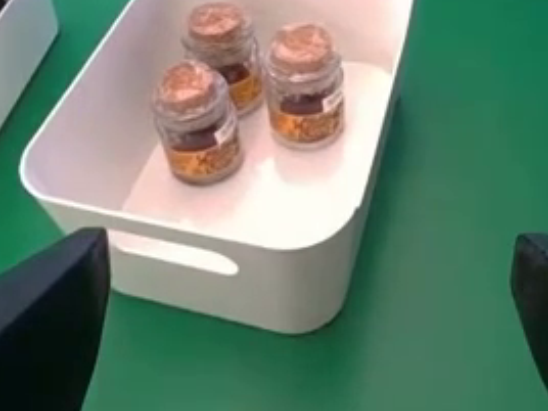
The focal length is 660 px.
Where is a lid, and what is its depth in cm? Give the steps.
Location: (303, 41)
Opposite edges: (270, 48), (332, 48)
Apparent span = 332 - 270 = 62 px
True span ≈ 3.0 cm
Depth = focal length · true span / apparent span = 660 · 3.0 / 62 = 31.9 cm
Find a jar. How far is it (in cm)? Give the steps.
Location: (195, 113)
Opposite edges: (179, 64), (214, 180)
Apparent span = √((214 - 179)² + (180 - 64)²) = 121 px
True span ≈ 6.3 cm
Depth = focal length · true span / apparent span = 660 · 6.3 / 121 = 34.4 cm
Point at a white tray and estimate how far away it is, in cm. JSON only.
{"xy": [232, 250], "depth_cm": 24.1}
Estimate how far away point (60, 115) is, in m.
0.294
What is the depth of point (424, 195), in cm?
33.6
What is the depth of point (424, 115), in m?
0.371
